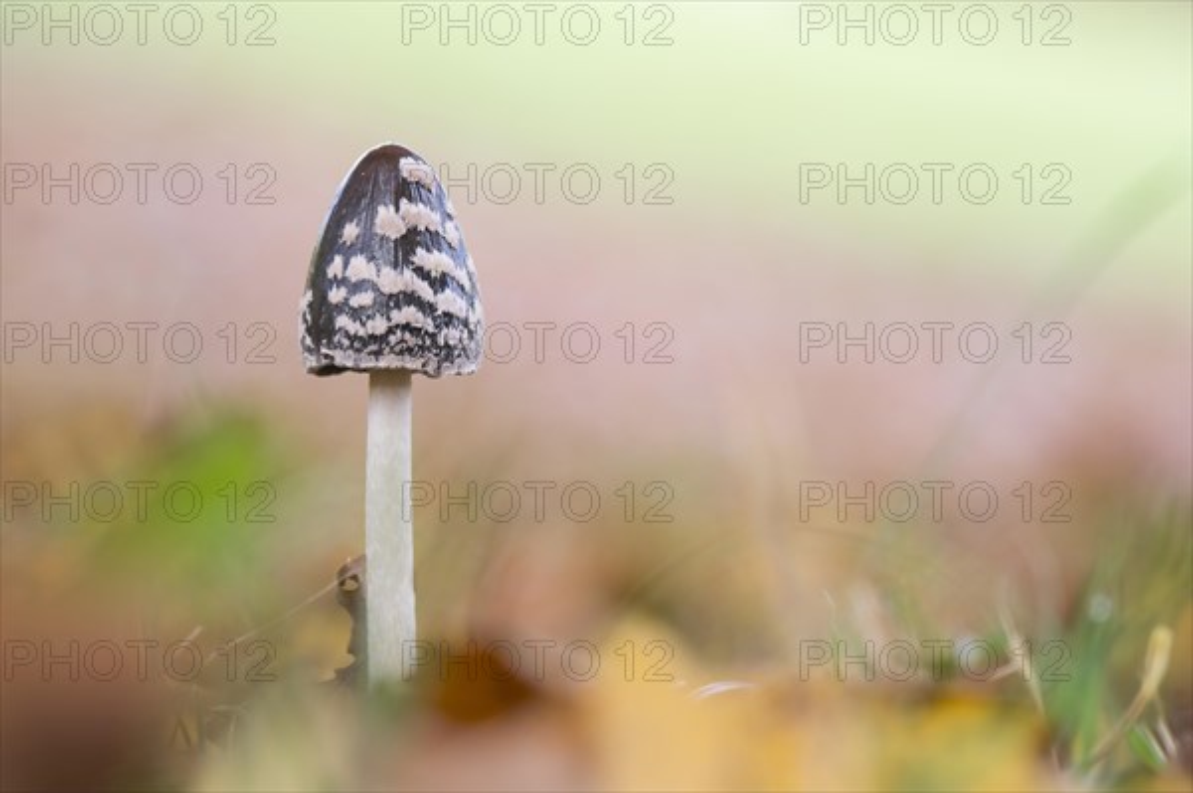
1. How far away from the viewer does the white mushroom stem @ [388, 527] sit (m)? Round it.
0.43 m
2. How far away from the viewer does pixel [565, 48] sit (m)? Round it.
0.44 m
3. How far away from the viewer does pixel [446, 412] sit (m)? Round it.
0.44 m
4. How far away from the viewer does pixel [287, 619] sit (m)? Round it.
0.42 m
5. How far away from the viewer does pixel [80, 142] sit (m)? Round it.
0.44 m
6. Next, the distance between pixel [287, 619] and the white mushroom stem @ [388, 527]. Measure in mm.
35 mm
